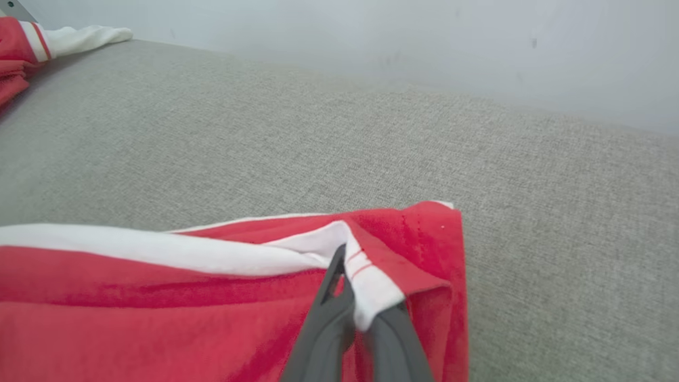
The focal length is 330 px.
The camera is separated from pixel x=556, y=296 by 4.7 in.
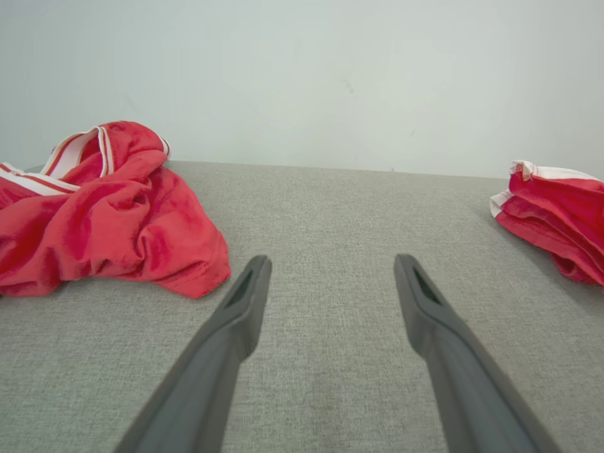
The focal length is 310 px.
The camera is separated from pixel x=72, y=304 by 8.1 in.
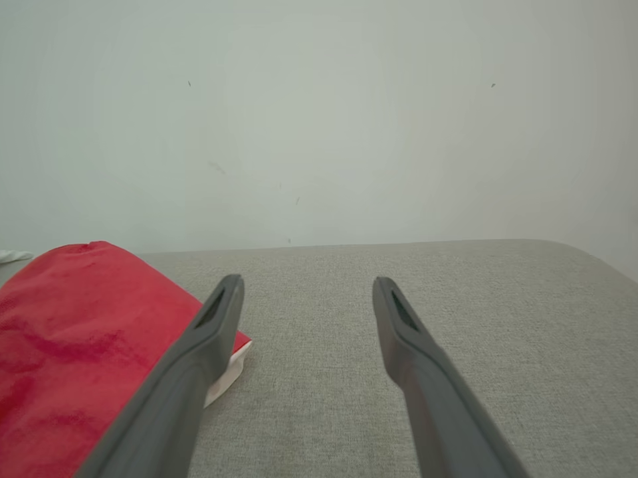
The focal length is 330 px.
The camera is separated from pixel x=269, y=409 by 8.4 in.
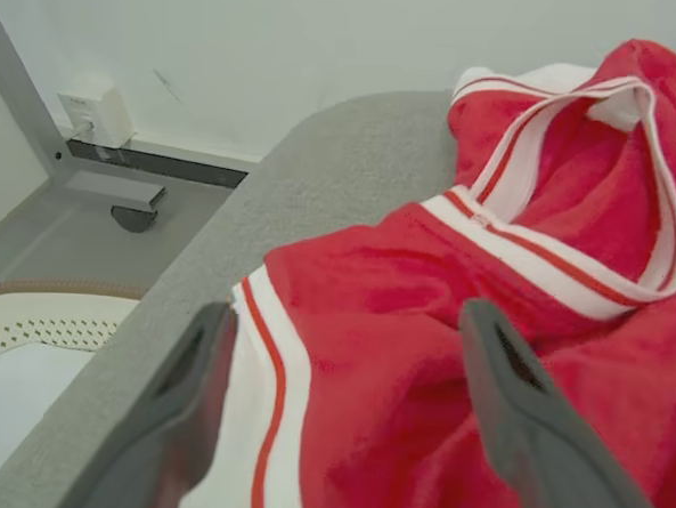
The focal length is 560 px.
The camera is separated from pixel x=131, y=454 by 2.9 in.
